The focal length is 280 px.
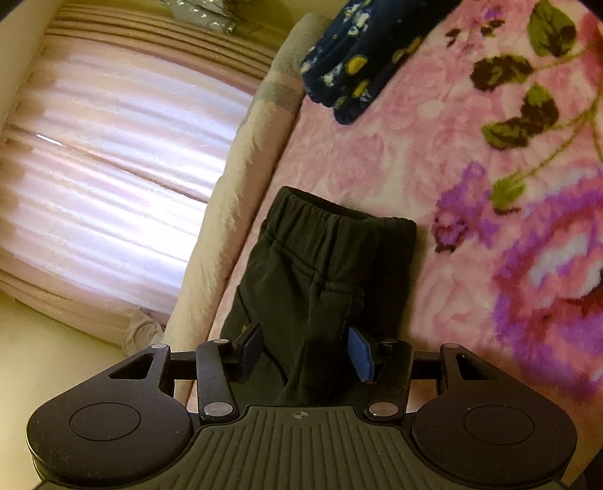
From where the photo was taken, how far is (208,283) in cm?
77.1

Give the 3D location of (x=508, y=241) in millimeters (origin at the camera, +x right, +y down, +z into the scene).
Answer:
(105, -9, 114)

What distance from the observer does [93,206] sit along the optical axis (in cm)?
163.5

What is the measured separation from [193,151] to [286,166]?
143.0cm

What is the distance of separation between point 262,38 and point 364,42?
190.1cm

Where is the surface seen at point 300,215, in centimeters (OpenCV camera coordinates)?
(0.0, -3.1, 19.4)

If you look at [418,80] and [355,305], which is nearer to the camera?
[355,305]

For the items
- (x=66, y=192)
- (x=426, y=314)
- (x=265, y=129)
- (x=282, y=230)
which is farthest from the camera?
(x=66, y=192)

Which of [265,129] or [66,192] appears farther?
[66,192]

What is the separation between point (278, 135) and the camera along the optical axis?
708mm

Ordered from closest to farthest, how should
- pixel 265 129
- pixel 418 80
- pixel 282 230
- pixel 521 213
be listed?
pixel 521 213 < pixel 282 230 < pixel 418 80 < pixel 265 129

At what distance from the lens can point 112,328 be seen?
6.457 feet

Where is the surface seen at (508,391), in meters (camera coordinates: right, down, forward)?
(0.055, 0.035, 0.053)

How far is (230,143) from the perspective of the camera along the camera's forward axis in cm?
180.3

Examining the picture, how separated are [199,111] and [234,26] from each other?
0.67 meters

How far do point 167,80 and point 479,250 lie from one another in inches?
83.33

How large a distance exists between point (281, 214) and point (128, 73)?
2.11 metres

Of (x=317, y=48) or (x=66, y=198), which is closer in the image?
(x=317, y=48)

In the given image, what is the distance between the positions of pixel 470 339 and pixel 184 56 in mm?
2158

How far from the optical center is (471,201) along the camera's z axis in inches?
5.67

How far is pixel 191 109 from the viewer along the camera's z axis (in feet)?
5.36

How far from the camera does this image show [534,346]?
85 millimetres

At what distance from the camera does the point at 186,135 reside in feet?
5.56
